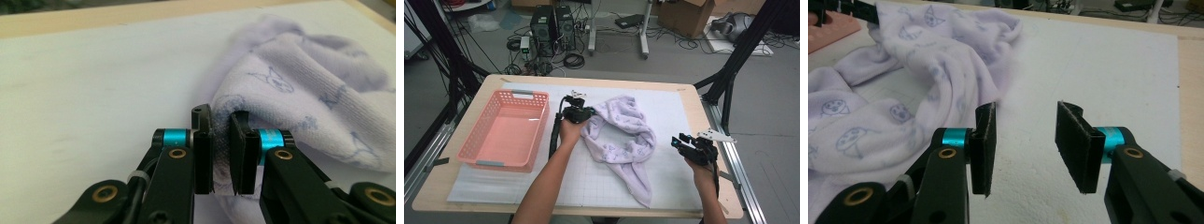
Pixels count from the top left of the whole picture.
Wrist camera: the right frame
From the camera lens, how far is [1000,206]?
0.153 metres

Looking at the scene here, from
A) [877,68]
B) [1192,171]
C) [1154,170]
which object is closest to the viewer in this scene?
[1154,170]

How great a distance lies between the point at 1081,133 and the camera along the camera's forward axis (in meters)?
0.080

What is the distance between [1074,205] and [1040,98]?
116 millimetres

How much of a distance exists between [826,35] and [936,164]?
0.474 m

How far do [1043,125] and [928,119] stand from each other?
4.30 inches

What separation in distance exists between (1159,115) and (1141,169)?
0.175 meters

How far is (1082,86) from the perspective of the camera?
0.235 m

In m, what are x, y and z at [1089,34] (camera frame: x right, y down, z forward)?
(0.132, -0.123, 0.315)

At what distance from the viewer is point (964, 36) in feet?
0.931

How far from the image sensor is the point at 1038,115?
211 millimetres

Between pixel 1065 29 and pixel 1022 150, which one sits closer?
pixel 1022 150

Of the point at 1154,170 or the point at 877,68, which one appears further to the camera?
the point at 877,68

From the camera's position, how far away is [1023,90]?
0.785ft

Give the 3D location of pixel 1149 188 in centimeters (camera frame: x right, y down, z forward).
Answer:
(3.9, 2.1, 5.5)

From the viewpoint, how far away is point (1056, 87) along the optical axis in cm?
23.8

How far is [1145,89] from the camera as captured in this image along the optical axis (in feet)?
0.735
